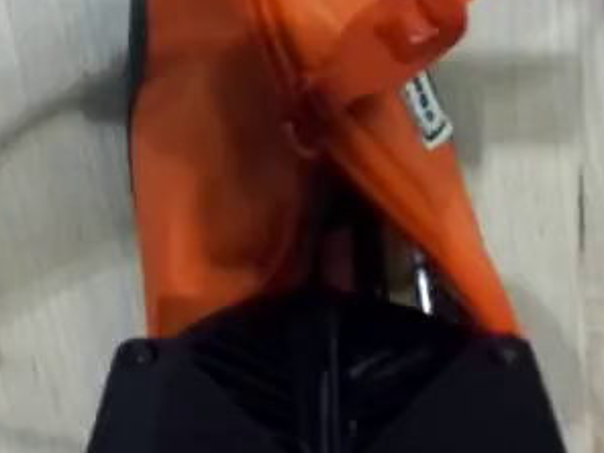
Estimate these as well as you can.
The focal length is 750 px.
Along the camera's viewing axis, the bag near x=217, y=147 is 19 cm out.
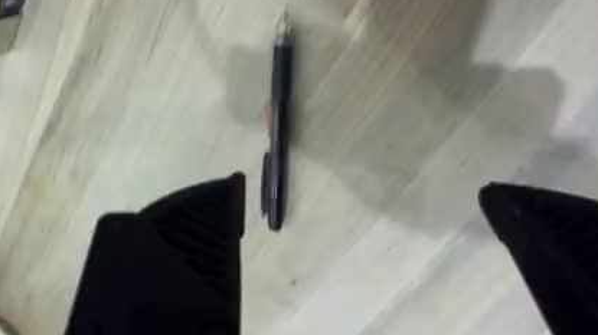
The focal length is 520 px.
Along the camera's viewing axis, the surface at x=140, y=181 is 36 cm out.
